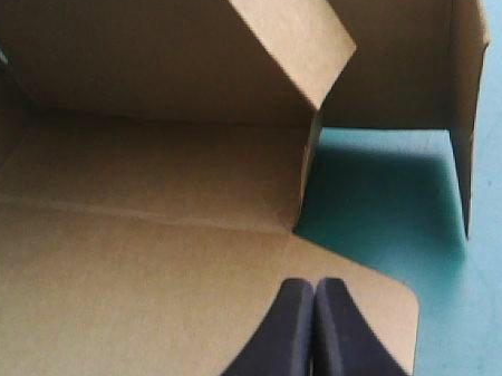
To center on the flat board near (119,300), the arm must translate left.
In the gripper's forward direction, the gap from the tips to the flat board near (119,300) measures 9.1in.
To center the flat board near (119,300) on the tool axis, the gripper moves 5.3in left and 5.9in down.
